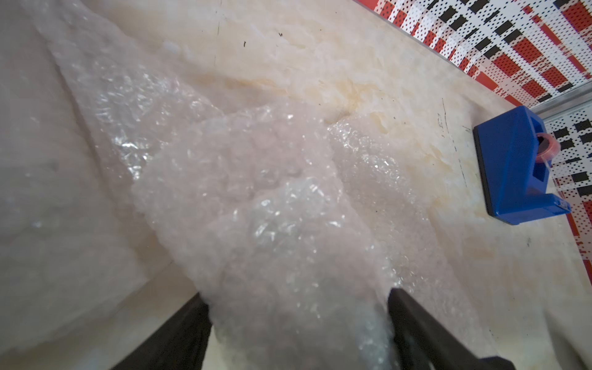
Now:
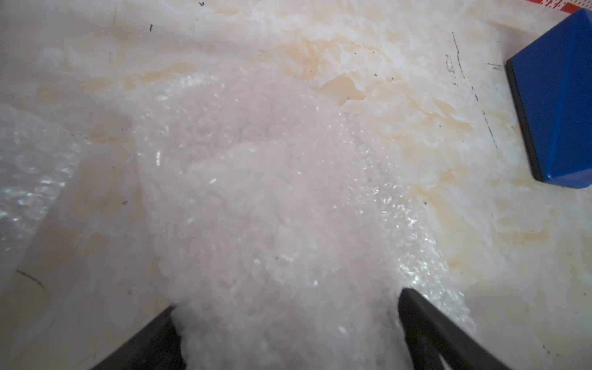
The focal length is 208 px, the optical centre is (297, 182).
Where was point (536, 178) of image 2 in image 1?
[488, 213]
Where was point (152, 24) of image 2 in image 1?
[245, 41]
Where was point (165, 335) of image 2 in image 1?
on the gripper
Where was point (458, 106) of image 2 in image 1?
[444, 152]
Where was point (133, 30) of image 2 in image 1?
[232, 43]
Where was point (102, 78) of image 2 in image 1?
[209, 75]
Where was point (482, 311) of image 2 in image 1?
[455, 300]
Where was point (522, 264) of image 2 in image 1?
[479, 271]
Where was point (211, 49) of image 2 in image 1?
[287, 72]
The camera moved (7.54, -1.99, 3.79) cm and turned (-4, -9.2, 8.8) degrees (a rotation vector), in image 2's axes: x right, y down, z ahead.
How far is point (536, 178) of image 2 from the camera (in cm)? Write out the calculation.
Match in image 1: (488, 213)
Lens distortion: small
Corrected for the turn = (488, 213) rotated by (4, 9.2, -8.8) degrees = (562, 165)
Parallax in x = 562 - 536 = 26 px
Pixels from centre = 562 - 297 = 265 px
Depth = (focal length * move right - pixels from centre * move ahead) / parallax = (208 * 7.54 - 265 * 3.79) / 26 = (1568.32 - 1004.35) / 26 = 563.97 / 26 = 21.7 cm
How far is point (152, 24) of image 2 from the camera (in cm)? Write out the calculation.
Match in image 1: (245, 41)
Lens distortion: small, but non-square pixels can throw off triangulation
Depth ~ 16.2 cm
